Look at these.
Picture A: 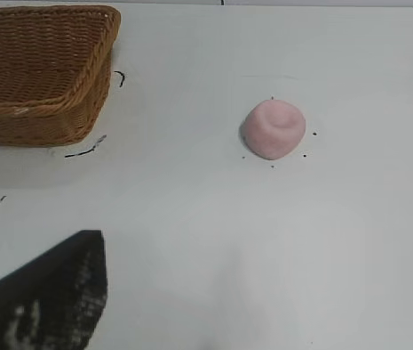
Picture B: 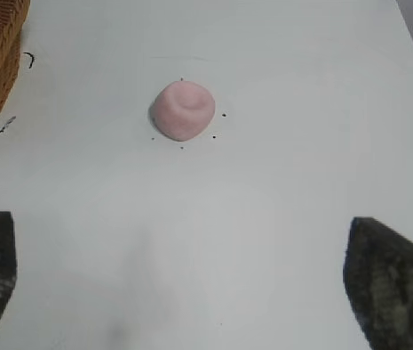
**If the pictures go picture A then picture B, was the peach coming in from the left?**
no

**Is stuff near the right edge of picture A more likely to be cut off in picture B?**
no

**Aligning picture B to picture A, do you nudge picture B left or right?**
right

